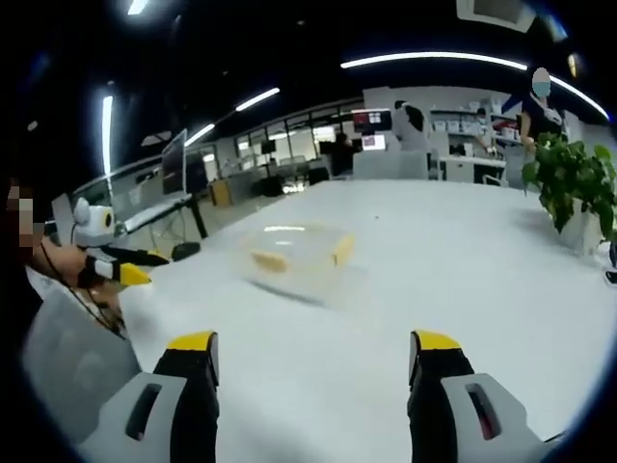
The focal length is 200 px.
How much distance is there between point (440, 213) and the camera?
492 millimetres

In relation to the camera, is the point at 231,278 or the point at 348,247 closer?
the point at 348,247

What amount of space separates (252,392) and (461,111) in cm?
589.9

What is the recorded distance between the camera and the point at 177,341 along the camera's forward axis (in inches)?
3.07

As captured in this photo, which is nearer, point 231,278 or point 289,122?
point 231,278

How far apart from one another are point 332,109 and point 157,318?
5807 millimetres

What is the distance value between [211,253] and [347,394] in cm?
48.0

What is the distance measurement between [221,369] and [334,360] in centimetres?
13.1

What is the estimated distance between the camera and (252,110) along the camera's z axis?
16.025 ft

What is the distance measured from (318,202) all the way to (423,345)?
2.431 feet

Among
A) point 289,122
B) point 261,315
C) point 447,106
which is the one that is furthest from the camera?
point 289,122

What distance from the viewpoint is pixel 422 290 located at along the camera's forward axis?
253 mm

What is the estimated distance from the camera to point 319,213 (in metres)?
0.65

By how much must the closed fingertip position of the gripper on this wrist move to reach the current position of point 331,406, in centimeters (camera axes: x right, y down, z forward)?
(0.7, 9.8, 1.0)

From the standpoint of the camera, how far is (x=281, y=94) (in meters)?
4.25

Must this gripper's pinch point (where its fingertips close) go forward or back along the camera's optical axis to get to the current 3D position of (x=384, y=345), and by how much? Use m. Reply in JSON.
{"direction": "forward", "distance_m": 0.063}

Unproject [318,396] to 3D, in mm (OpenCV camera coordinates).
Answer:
(7, 150, 149)

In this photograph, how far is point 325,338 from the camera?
0.716ft

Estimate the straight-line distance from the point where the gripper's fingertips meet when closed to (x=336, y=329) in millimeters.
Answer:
116

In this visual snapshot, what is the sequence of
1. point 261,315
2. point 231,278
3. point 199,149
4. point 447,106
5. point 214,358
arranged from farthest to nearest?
point 199,149
point 447,106
point 231,278
point 261,315
point 214,358

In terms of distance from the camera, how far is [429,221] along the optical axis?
18.06 inches

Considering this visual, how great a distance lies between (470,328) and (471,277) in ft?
0.35

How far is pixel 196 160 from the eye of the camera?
4419 millimetres

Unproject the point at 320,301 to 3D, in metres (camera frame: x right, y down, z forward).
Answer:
(0.013, 0.090, 0.279)

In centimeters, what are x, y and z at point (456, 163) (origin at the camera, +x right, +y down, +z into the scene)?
(191.5, -97.5, 206.2)

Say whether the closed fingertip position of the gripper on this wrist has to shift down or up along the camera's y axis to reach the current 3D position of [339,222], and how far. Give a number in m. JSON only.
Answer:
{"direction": "up", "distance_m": 0.096}

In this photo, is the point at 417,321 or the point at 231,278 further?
the point at 231,278
